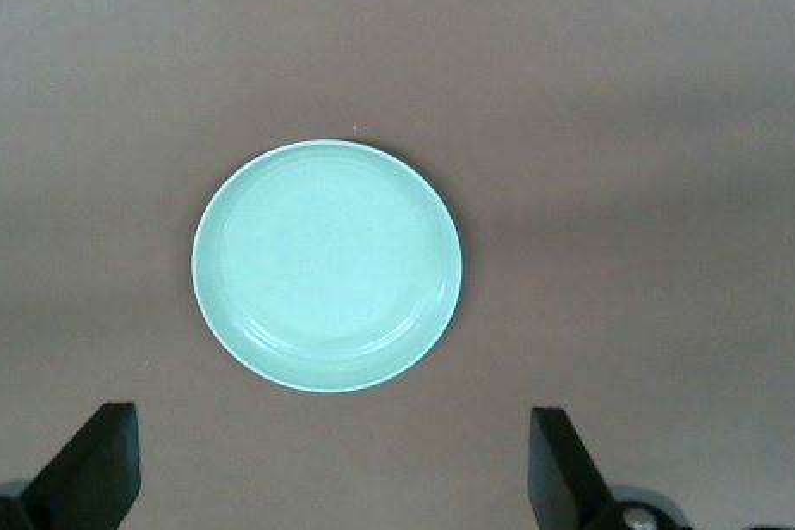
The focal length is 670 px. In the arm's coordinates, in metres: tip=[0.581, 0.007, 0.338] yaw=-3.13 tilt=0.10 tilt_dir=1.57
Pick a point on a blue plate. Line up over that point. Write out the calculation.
Blue plate: at (329, 246)
Where the gripper would land: (365, 166)
Gap right in the picture ≈ -0.029 m
Gap up in the picture ≈ -0.063 m
Picture right, in the arm's axes = (cos(yaw), sin(yaw)) = (cos(-3.13), sin(-3.13)) = (-1.000, -0.012)
Picture up, in the arm's axes = (-sin(yaw), cos(yaw)) = (0.012, -1.000)
Move = gap right · picture right + gap up · picture up = -0.029 · (-1.000, -0.012) + (-0.063) · (0.012, -1.000) = (0.028, 0.063) m
New position = tip + move = (0.581, 0.007) + (0.028, 0.063) = (0.609, 0.070) m
Length of the move = √(0.028² + 0.063²) = 0.069 m
Lined up to begin with (within 0.02 m)? 0.069 ≥ 0.02, so no
